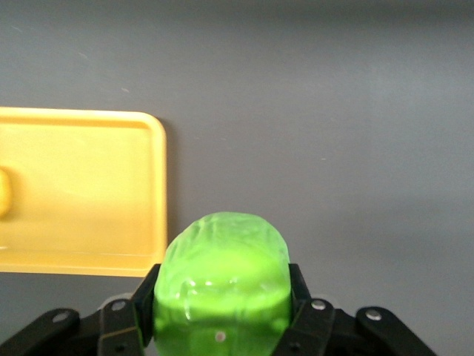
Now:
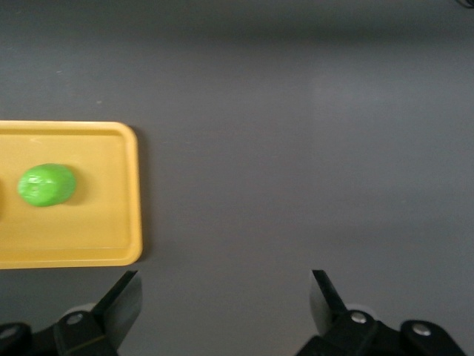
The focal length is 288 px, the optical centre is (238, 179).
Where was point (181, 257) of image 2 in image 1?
hidden
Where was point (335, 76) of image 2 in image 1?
[403, 63]
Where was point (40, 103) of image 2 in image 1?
[62, 90]
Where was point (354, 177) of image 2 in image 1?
[419, 187]
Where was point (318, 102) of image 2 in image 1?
[380, 95]
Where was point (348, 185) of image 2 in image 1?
[411, 195]
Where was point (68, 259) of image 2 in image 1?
[85, 265]
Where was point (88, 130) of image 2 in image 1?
[112, 121]
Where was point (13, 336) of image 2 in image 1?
on the gripper
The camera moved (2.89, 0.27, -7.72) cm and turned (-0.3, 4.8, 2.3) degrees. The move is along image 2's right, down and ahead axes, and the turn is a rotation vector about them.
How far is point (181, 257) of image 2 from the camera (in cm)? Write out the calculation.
In image 1: hidden, so can't triangulate
Depth by eye ≈ 57.3 cm
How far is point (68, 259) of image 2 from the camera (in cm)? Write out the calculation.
In image 1: (85, 265)
Lens distortion: small
Without the rotation = (85, 265) rotated by (0.3, -4.8, -2.3) degrees = (57, 274)
Shift in y = 274 − 259 = 15 px
Pixels from centre = 274 − 179 = 95 px
Depth = (focal length × move down − pixels from centre × move ahead) / shift = (288 × 0.27 − 95 × (-7.72)) / 15 = (77.76 − (-733.4)) / 15 = 811.16 / 15 = 54.1 cm
